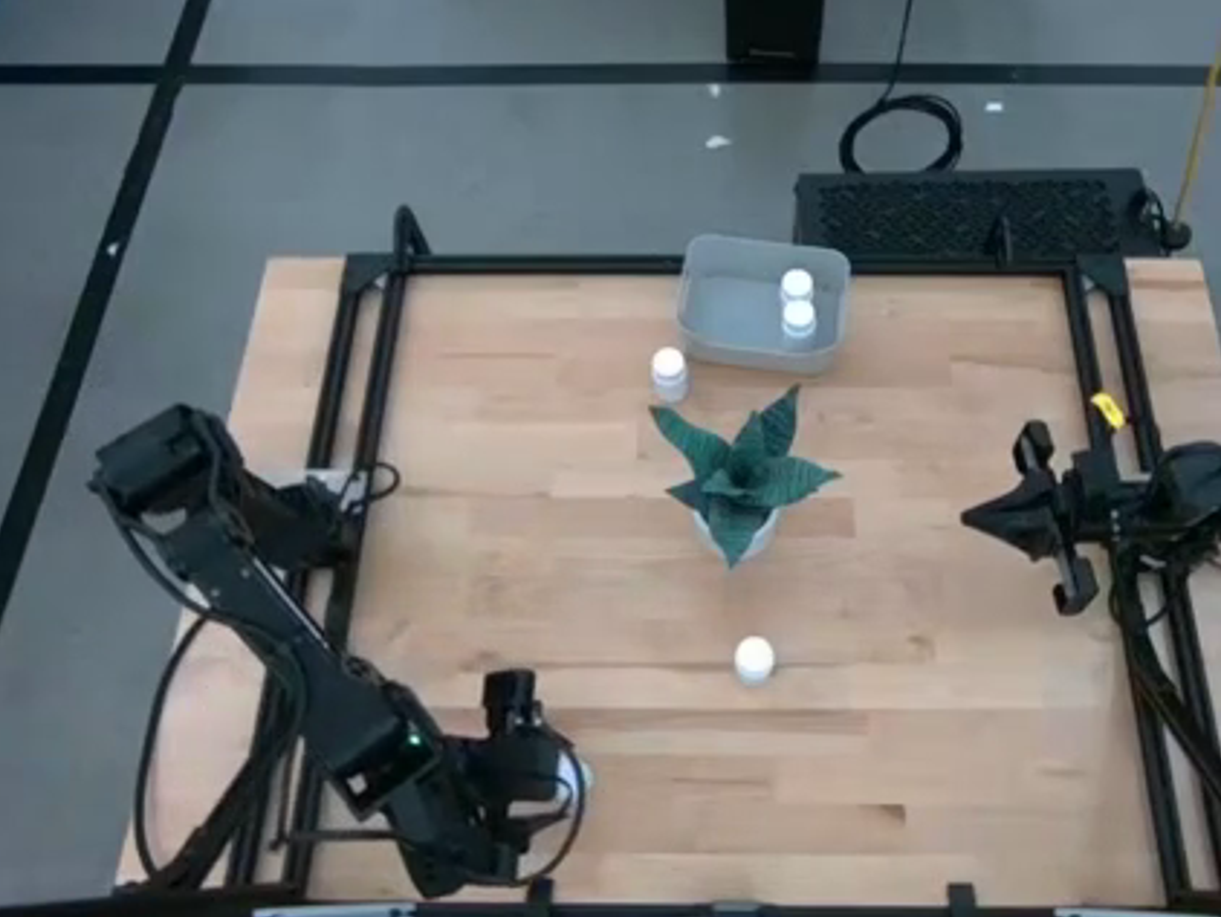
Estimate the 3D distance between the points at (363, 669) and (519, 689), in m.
0.170
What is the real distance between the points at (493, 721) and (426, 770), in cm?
14.7
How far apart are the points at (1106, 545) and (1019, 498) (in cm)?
10.0
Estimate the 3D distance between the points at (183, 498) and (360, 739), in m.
0.227
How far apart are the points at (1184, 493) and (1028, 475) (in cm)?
13.3
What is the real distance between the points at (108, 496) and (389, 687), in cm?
24.3
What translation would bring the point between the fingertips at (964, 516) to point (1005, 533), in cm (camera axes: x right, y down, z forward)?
3.8, 1.6, 0.2
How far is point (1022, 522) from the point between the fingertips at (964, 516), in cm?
5.1
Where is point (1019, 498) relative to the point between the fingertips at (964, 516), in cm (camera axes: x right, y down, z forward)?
5.0, -1.6, -0.3
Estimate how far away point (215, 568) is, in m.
0.639
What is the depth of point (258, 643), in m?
0.657
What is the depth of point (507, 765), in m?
0.772
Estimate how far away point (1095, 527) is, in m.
0.821
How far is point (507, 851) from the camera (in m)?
0.778
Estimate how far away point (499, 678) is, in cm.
85.0
